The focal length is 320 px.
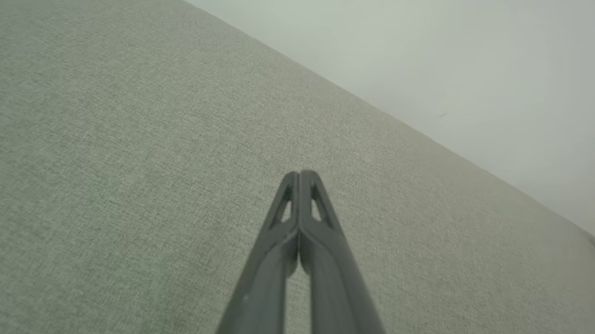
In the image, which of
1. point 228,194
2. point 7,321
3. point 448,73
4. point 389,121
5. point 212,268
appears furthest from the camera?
point 448,73

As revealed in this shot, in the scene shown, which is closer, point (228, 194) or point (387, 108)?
point (228, 194)

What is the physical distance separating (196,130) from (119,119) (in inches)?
2.09

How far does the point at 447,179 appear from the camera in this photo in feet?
1.289

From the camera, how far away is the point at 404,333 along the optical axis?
208 mm

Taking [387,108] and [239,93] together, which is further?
[387,108]

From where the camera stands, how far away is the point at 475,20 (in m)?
0.553

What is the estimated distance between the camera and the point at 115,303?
5.95 inches

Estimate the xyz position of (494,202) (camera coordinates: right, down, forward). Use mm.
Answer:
(260, 47, 413)

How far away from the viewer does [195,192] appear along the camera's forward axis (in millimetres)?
209

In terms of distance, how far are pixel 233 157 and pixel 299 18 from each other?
0.447 meters

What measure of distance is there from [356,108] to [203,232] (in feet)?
0.986

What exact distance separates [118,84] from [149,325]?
185 millimetres

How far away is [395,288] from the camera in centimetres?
22.9

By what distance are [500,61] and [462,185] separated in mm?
329

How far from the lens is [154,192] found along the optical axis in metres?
0.197

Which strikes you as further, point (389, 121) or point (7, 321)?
point (389, 121)

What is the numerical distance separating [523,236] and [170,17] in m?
0.510

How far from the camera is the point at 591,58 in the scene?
553mm

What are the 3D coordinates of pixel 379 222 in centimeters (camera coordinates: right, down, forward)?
(7.0, 4.7, 26.8)

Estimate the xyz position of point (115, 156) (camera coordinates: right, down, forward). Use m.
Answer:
(-0.117, -0.007, 0.201)

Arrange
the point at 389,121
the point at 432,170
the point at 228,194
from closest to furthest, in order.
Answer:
the point at 228,194 → the point at 432,170 → the point at 389,121

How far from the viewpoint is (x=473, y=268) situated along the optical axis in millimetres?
284
